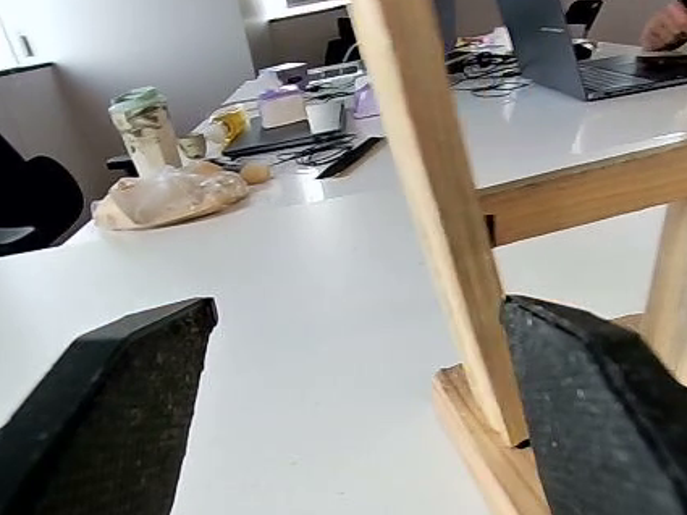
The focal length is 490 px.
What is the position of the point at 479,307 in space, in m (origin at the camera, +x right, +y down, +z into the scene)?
(0.054, 0.020, 0.193)

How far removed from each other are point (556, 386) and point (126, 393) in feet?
0.207

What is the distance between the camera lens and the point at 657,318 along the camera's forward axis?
24.0 centimetres

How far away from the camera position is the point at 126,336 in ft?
0.232

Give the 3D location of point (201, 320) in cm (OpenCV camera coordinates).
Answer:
(-2.8, 1.3, 9.6)

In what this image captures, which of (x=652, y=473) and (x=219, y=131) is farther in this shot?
(x=219, y=131)

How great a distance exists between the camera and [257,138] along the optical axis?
3.155 ft

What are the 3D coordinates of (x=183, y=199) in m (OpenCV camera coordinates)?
(-0.213, -0.077, 0.655)

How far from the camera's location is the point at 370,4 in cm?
14.9

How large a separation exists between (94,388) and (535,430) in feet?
0.228

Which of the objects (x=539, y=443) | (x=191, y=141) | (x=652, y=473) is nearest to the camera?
(x=652, y=473)

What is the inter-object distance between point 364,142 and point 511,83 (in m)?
0.417

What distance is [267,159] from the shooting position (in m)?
0.874

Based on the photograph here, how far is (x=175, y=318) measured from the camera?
85 mm

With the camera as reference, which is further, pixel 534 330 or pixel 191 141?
pixel 191 141

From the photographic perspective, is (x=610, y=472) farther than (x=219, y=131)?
No

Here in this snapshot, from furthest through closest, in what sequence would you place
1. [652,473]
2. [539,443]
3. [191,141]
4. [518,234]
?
[191,141] → [518,234] → [539,443] → [652,473]

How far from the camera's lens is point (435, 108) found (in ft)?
0.526

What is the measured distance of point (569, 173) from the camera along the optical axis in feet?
0.602

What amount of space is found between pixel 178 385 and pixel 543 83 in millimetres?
976

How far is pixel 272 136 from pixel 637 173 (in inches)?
32.71

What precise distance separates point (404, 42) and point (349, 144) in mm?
713

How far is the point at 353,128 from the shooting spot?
3.110ft
